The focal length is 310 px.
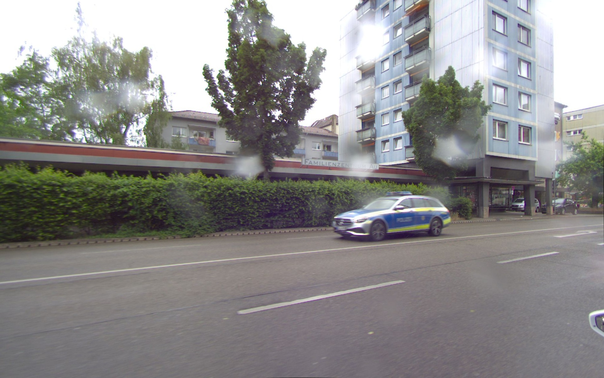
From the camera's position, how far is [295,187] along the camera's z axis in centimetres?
1520

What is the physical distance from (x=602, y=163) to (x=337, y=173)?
34189 millimetres

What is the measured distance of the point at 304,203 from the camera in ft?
50.9

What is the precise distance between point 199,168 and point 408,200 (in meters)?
10.6

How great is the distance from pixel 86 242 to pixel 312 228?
8.75 metres

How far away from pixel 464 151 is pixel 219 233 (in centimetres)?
1823

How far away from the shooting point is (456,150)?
22.1 metres

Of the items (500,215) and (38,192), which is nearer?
(38,192)

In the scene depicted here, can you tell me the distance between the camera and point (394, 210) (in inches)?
423

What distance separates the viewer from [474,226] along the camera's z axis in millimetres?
14651

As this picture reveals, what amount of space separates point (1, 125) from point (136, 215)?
93.3 ft

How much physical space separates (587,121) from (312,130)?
54501 mm

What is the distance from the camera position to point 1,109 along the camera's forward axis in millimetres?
24958

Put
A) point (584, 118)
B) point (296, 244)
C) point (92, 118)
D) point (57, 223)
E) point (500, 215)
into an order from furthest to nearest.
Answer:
point (584, 118) → point (92, 118) → point (500, 215) → point (57, 223) → point (296, 244)

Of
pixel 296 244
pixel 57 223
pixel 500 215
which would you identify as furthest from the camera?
pixel 500 215

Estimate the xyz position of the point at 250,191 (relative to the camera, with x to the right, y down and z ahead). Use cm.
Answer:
(-244, 2, 1397)

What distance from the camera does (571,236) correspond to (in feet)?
36.1

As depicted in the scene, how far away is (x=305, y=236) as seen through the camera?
1114 centimetres

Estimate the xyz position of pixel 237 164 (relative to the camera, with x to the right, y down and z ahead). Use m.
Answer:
(-3.54, -1.36, 16.32)

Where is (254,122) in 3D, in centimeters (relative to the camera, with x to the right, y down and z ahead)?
(-283, -379, 1771)

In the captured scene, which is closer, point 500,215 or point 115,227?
point 115,227

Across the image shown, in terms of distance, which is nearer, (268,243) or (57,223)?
(268,243)

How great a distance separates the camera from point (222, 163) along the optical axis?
52.2ft
